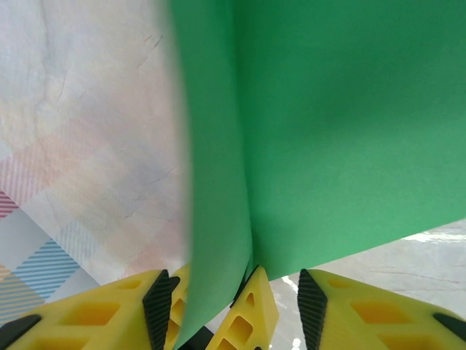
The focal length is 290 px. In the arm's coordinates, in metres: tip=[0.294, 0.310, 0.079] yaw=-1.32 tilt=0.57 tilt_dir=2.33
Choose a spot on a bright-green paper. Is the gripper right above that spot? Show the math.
Bright-green paper: at (328, 105)
Going straight down, the gripper lands at: (298, 171)
Gap right in the picture ≈ 0.006 m
Gap up in the picture ≈ 0.035 m
Picture right, in the arm's axes = (cos(yaw), sin(yaw)) = (cos(-1.32), sin(-1.32)) = (0.248, -0.969)
Picture up, in the arm's axes = (-sin(yaw), cos(yaw)) = (0.969, 0.248)
Move = gap right × picture right + gap up × picture up = 0.006 × (0.248, -0.969) + 0.035 × (0.969, 0.248) = (0.035, 0.003) m
New position = tip + move = (0.294, 0.310) + (0.035, 0.003) = (0.329, 0.313) m
Length of the move = √(0.035² + 0.003²) = 0.035 m
Lined up (within 0.02 m)? 0.035 ≥ 0.02, so no
